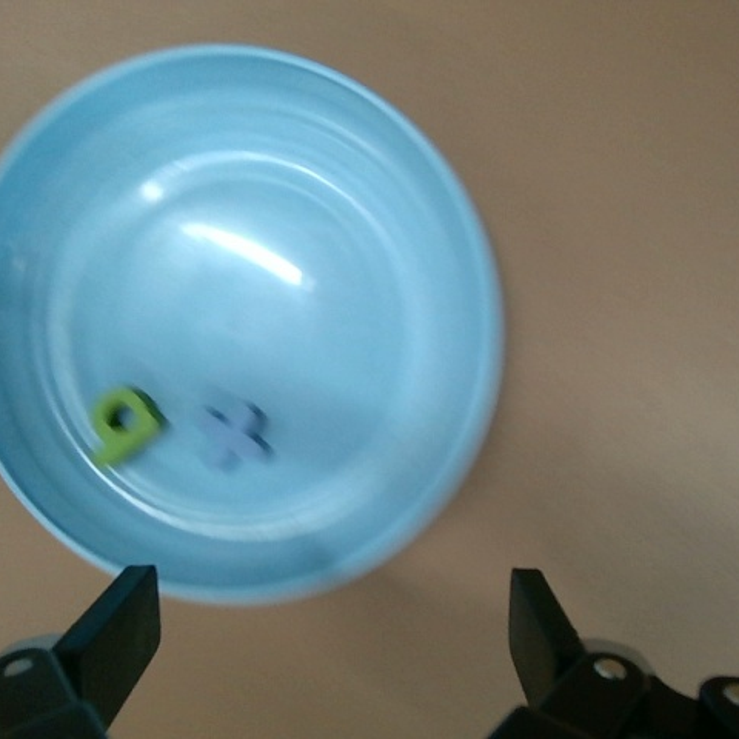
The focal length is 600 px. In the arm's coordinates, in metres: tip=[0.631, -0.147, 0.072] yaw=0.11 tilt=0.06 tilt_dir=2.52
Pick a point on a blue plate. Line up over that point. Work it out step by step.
Blue plate: at (220, 234)
Going straight down, the gripper lands at: (351, 534)
Error right in the image ≈ -0.049 m
Error up in the image ≈ 0.115 m
Image right, in the arm's axes = (cos(yaw), sin(yaw)) = (cos(0.11), sin(0.11)) = (0.994, 0.110)
Image up, in the arm's axes = (-sin(yaw), cos(yaw)) = (-0.110, 0.994)
Move = error right × image right + error up × image up = -0.049 × (0.994, 0.110) + 0.115 × (-0.110, 0.994) = (-0.061, 0.109) m
Goal = tip + move = (0.631, -0.147) + (-0.061, 0.109) = (0.570, -0.038) m
Length of the move = √((-0.061)² + 0.109²) = 0.125 m
Lined up already (within 0.02 m)? 0.125 ≥ 0.02, so no
